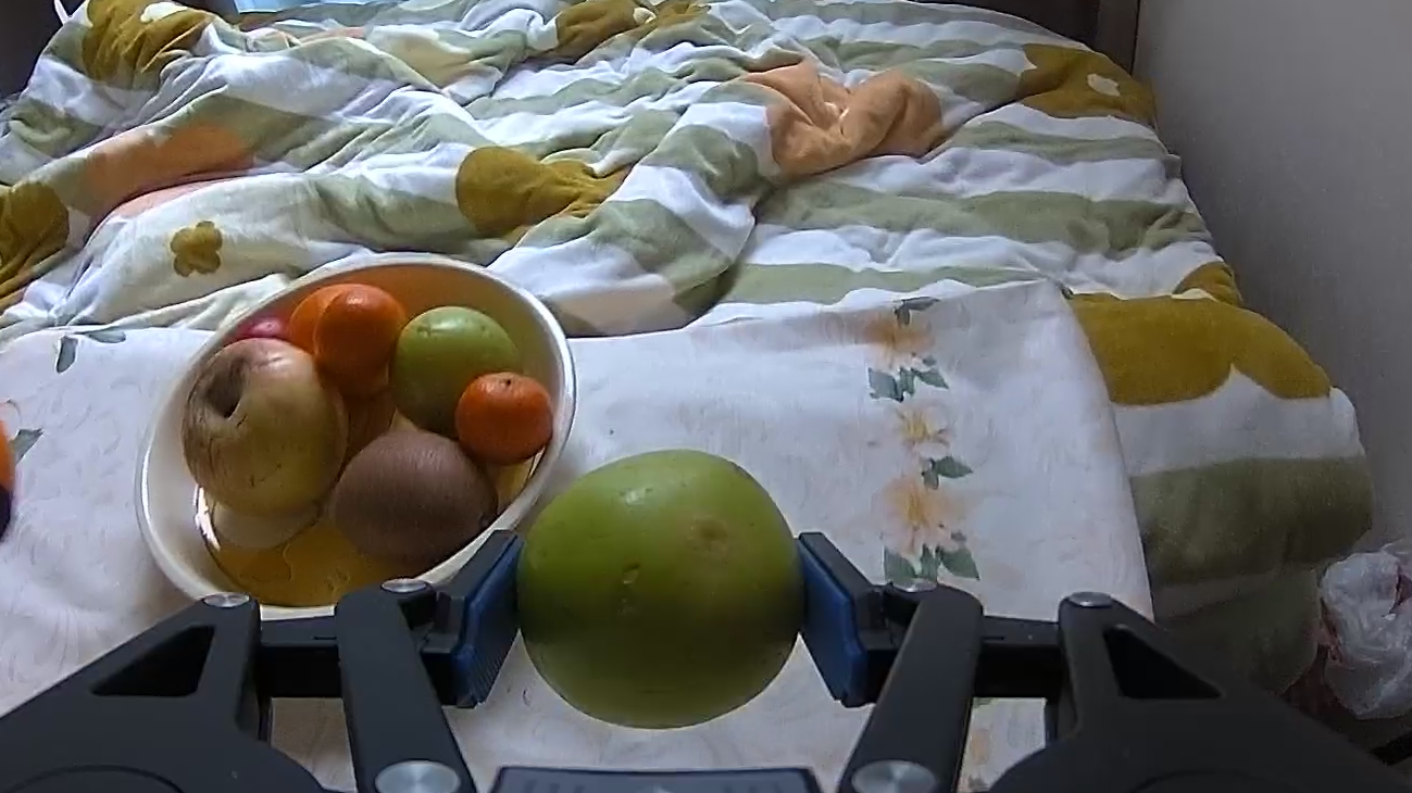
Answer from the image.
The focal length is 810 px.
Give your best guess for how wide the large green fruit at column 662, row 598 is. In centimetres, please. approx. 4.3 centimetres
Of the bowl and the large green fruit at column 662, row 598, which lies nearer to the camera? the large green fruit
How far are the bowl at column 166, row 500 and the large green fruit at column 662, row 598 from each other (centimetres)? approx. 27.4 centimetres
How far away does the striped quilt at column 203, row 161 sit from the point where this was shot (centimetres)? approx. 84.6 centimetres
